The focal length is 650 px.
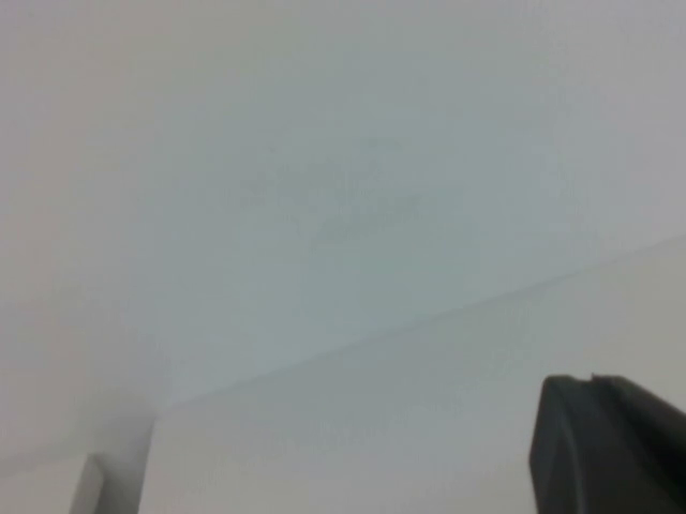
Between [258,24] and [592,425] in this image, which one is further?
[258,24]

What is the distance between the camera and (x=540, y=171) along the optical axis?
22.06 inches

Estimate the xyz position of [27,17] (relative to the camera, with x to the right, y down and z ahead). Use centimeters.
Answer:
(-21.9, -17.0, 45.2)

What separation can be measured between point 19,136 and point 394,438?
0.360m

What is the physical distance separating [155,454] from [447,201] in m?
0.335

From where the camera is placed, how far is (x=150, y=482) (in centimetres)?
54.1

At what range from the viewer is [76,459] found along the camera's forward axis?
2.004 ft

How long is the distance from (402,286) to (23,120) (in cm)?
33.4

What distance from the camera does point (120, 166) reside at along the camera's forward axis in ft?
1.674

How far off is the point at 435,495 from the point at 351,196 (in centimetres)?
24.5

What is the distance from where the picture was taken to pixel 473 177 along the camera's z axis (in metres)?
0.554

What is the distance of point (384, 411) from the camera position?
519 mm

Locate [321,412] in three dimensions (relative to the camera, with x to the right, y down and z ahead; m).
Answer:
(-0.020, 0.125, 0.545)

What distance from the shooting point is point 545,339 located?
53.1 cm

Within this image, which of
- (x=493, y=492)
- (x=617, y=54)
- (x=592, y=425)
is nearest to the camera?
(x=592, y=425)

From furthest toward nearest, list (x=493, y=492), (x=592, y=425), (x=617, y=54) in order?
(x=617, y=54)
(x=493, y=492)
(x=592, y=425)

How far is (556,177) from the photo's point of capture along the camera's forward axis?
564 mm

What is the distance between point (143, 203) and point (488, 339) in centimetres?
30.7

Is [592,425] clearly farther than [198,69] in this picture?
No

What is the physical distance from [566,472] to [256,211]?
0.461m

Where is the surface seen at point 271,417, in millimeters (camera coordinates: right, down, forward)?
(-64, 133, 562)

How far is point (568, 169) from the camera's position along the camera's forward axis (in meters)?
0.563
